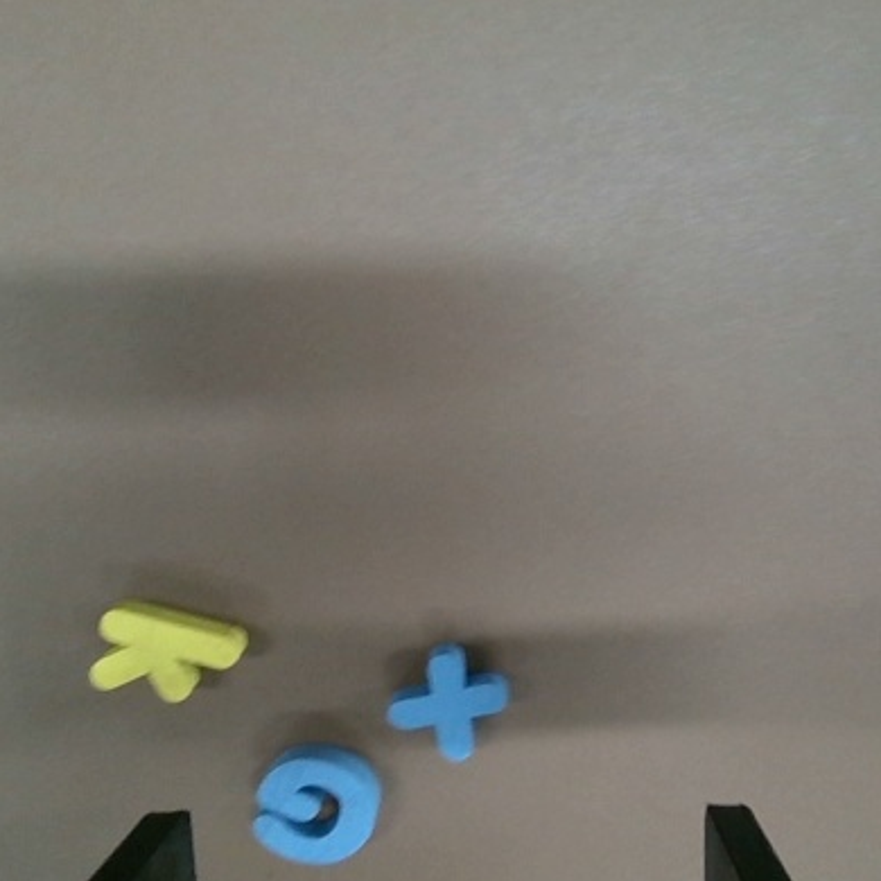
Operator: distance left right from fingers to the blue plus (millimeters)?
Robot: Left: 3 millimeters.
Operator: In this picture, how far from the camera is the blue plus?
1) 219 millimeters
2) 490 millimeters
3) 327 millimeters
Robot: 1) 219 millimeters
